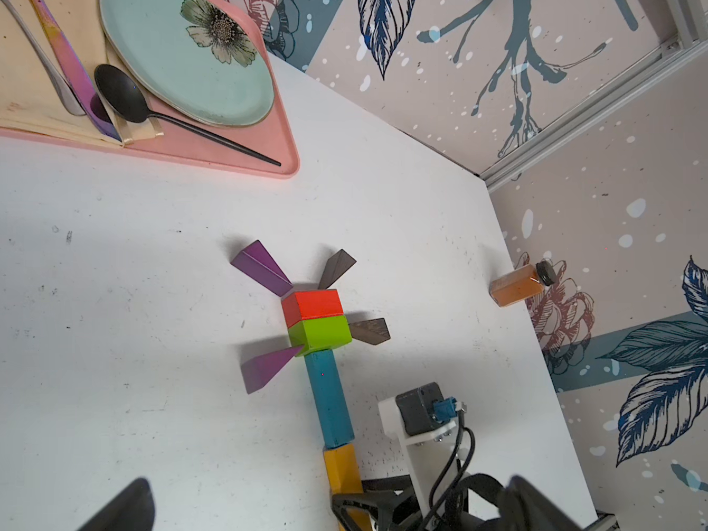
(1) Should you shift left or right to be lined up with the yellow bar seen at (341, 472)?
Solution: Right, no doubt.
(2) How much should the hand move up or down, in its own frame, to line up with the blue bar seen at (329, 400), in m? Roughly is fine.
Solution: The gripper's vertical error to the blue bar seen at (329, 400), expressed in its own frame, is 0.17 metres down.
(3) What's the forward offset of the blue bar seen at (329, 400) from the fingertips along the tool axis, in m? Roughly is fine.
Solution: I'd say 0.22 metres.
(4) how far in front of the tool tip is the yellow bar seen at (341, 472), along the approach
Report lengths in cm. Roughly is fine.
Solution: Approx. 17 centimetres.
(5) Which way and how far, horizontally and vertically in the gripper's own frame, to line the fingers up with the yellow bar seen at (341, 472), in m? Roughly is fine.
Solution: It's 0.01 metres right and 0.21 metres down in the gripper's frame.
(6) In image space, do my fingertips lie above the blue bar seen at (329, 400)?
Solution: No.
